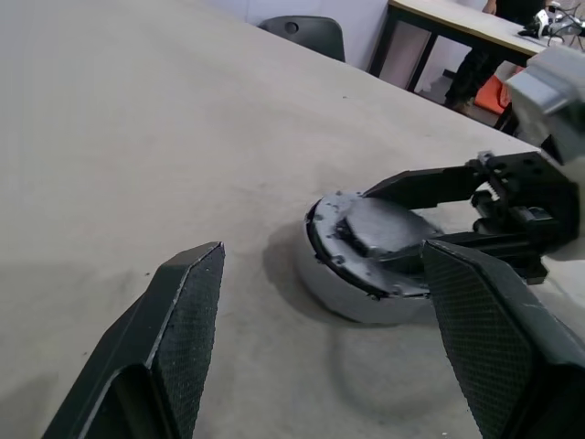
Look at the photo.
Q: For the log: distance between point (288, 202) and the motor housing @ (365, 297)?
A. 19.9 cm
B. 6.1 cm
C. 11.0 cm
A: C. 11.0 cm
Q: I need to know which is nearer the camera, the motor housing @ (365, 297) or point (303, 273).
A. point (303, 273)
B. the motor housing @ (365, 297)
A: B. the motor housing @ (365, 297)
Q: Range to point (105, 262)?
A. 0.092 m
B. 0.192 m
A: B. 0.192 m
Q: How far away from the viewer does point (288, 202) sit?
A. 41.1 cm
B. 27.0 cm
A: B. 27.0 cm
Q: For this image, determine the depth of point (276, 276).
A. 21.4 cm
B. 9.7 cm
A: A. 21.4 cm
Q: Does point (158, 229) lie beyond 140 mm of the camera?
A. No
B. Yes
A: B. Yes
